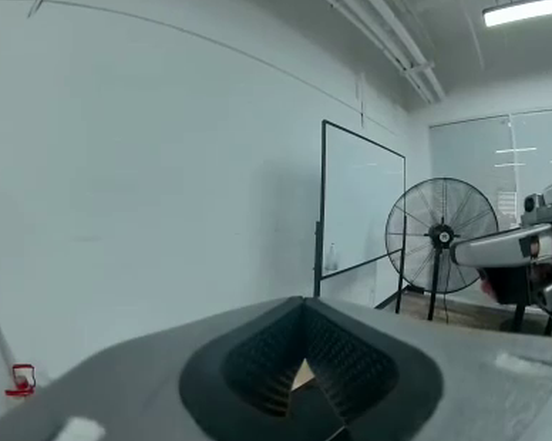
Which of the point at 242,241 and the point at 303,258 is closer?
the point at 242,241

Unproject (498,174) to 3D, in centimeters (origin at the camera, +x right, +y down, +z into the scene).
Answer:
(261.8, -46.0, 173.3)

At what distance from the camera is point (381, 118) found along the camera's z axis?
2.007 m

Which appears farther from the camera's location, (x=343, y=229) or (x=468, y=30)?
(x=468, y=30)

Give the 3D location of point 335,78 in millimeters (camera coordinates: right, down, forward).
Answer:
(485, -1195, 1530)

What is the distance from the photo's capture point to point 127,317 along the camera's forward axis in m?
0.870

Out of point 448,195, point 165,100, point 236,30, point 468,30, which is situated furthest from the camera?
point 468,30

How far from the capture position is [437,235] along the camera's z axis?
1181 mm

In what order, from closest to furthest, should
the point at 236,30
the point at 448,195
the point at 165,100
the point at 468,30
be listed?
the point at 165,100, the point at 236,30, the point at 448,195, the point at 468,30

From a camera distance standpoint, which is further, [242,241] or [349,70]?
[349,70]

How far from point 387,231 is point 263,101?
3.893ft

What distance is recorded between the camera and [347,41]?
162.2cm

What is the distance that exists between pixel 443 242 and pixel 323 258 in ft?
2.672

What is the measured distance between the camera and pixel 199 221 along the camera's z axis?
41.07 inches

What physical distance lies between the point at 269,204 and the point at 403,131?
230.0cm

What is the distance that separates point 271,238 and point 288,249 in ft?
0.515

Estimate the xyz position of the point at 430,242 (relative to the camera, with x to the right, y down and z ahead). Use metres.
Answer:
(0.996, 0.171, 1.205)

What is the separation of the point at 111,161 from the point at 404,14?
2981 mm

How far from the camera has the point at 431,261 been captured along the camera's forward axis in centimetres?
120.6

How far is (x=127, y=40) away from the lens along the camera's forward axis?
0.696 m

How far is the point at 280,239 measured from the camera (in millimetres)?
1336

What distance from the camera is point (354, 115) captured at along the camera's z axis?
5.619ft

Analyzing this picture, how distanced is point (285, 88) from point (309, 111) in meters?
0.245
